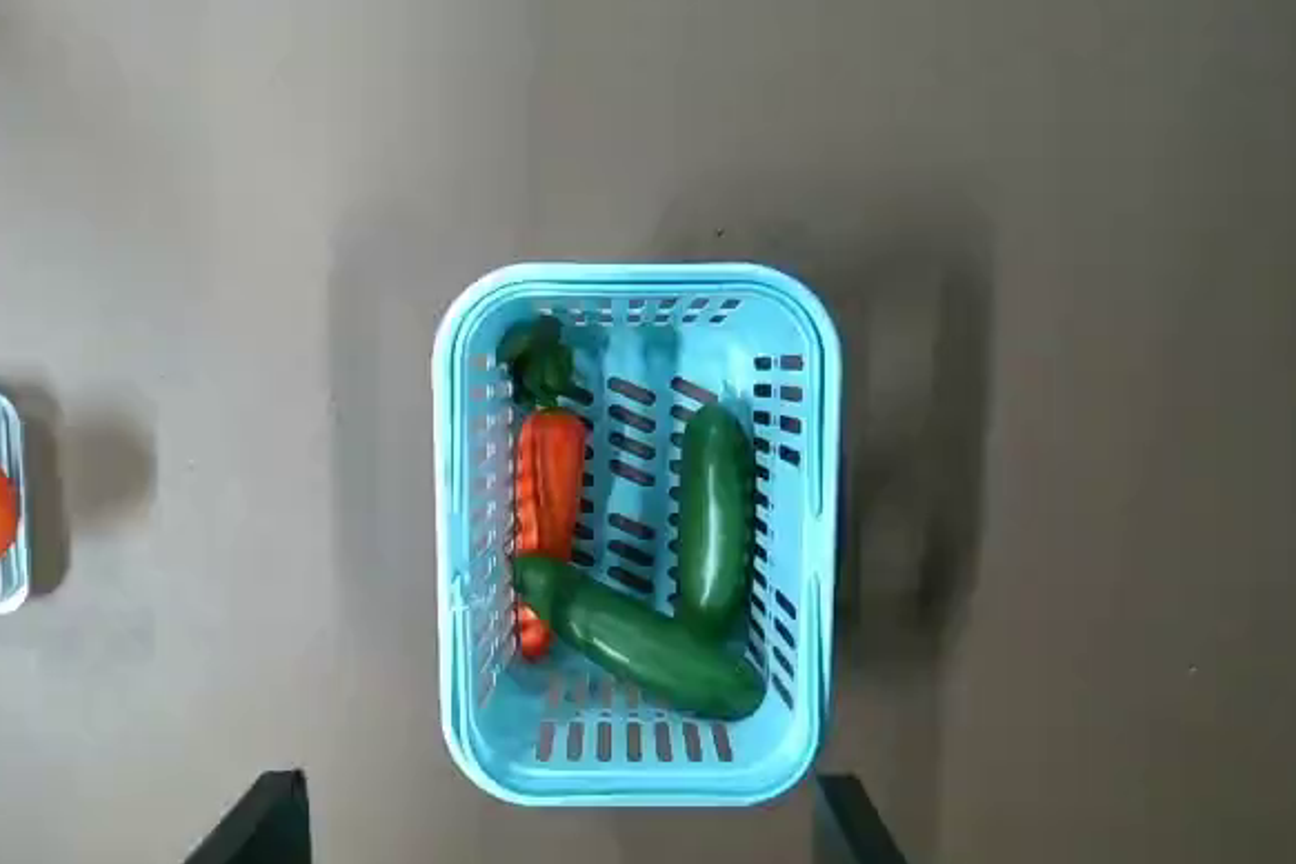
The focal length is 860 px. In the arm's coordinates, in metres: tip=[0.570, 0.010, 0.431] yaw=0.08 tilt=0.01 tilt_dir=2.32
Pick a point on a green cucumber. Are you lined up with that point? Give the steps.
Green cucumber: at (643, 645)
Where the gripper would land: (608, 494)
Gap right in the image ≈ 0.021 m
Gap up in the image ≈ -0.080 m
Image right, in the arm's axes = (cos(yaw), sin(yaw)) = (cos(0.08), sin(0.08)) = (0.997, 0.080)
Image up, in the arm's axes = (-sin(yaw), cos(yaw)) = (-0.080, 0.997)
Move = gap right · image right + gap up · image up = 0.021 · (0.997, 0.080) + (-0.080) · (-0.080, 0.997) = (0.027, -0.078) m
New position = tip + move = (0.570, 0.010) + (0.027, -0.078) = (0.597, -0.068) m
Length of the move = √(0.027² + (-0.078)²) = 0.083 m
Lined up (within 0.02 m)? 0.083 ≥ 0.02, so no
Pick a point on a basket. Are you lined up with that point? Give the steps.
Basket: at (668, 338)
Where the gripper would land: (608, 494)
Gap right in the image ≈ 0.040 m
Gap up in the image ≈ 0.103 m
Image right, in the arm's axes = (cos(yaw), sin(yaw)) = (cos(0.08), sin(0.08)) = (0.997, 0.080)
Image up, in the arm's axes = (-sin(yaw), cos(yaw)) = (-0.080, 0.997)
Move = gap right · image right + gap up · image up = 0.040 · (0.997, 0.080) + 0.103 · (-0.080, 0.997) = (0.032, 0.106) m
New position = tip + move = (0.570, 0.010) + (0.032, 0.106) = (0.602, 0.116) m
Length of the move = √(0.032² + 0.106²) = 0.111 m
Lined up (within 0.02 m)? 0.111 ≥ 0.02, so no
